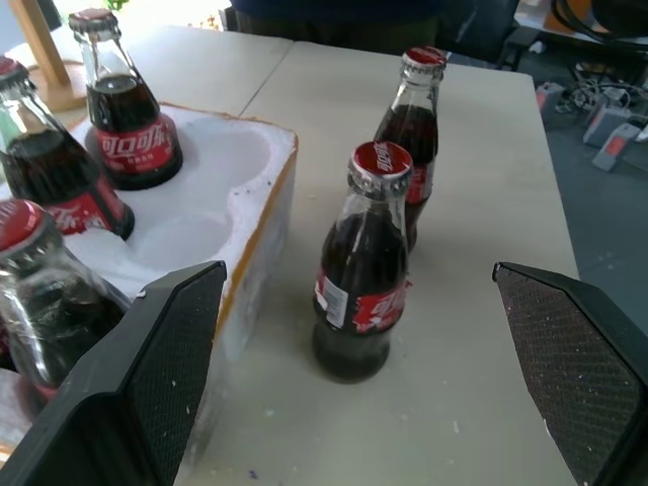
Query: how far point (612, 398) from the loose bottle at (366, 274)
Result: The distance is about 0.149 m.
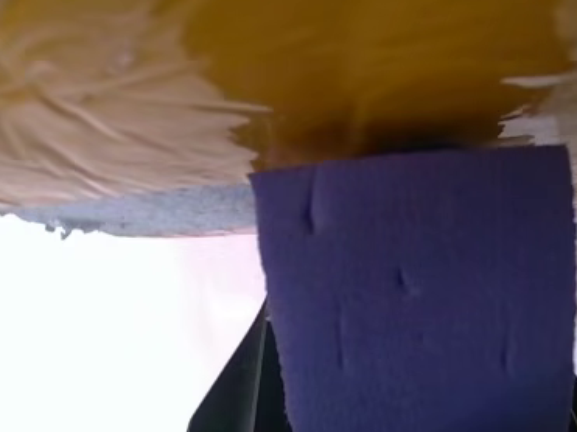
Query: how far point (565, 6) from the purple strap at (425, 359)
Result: The distance is about 0.032 m.
